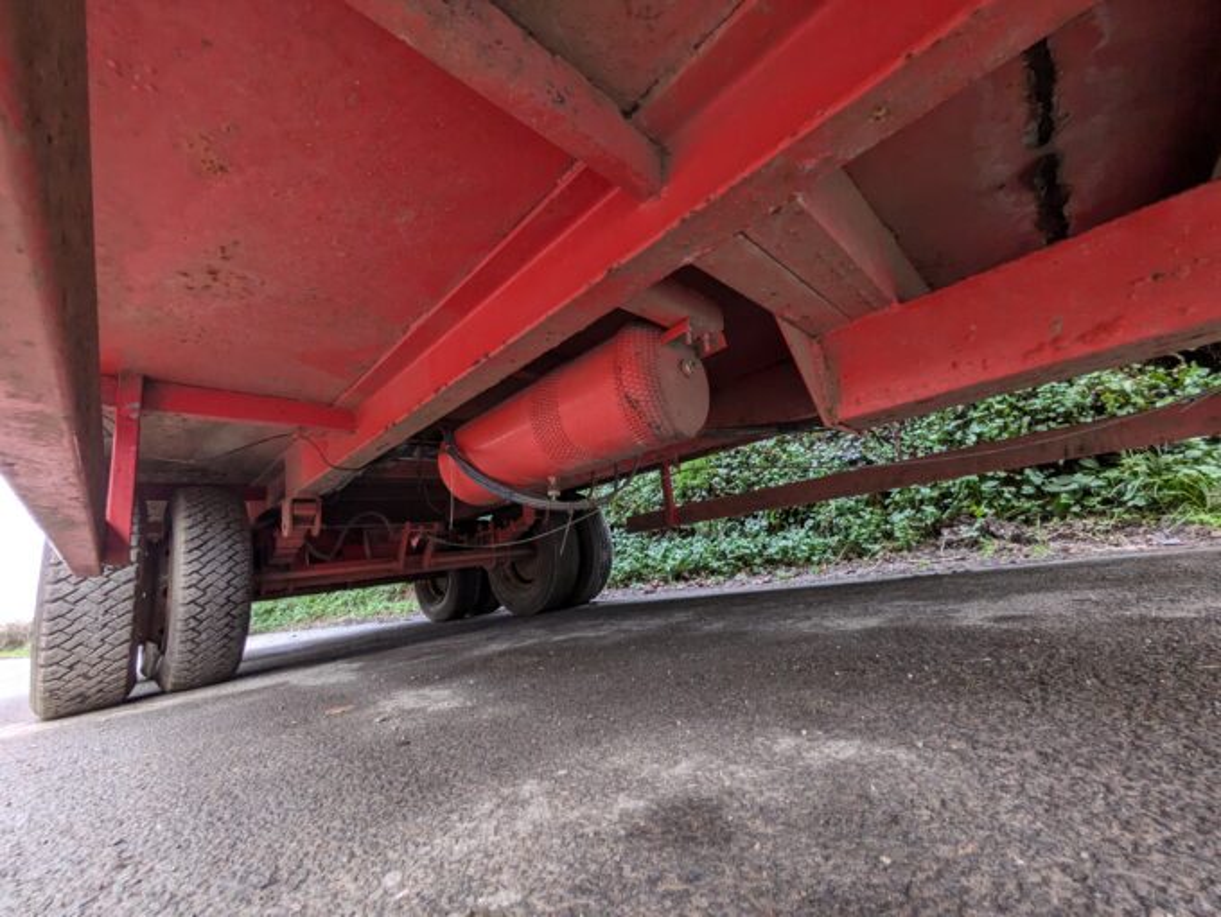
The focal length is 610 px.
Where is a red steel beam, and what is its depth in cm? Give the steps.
Location: (234, 406)
Opposite edges: (103, 390), (354, 420)
Apparent size = sqrt((354 - 103)**2 + (420 - 390)**2) = 253 px
Actual size ~ 76.4 cm
Depth = focal length * actual size / apparent size = 610 * 76.4 / 253 = 184.2 cm
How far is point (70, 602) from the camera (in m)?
2.130
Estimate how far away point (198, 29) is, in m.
0.936
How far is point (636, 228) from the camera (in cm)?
118.0
